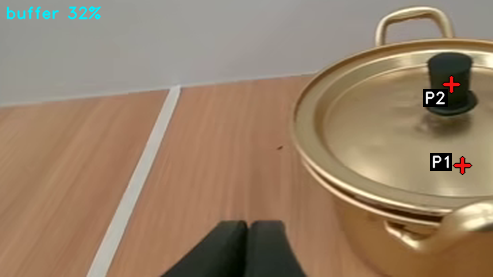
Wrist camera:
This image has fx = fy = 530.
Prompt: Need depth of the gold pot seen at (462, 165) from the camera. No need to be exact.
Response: I'd say 9 inches.

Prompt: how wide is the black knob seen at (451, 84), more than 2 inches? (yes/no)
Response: no

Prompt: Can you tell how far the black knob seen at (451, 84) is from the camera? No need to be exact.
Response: I'd estimate 10 inches.

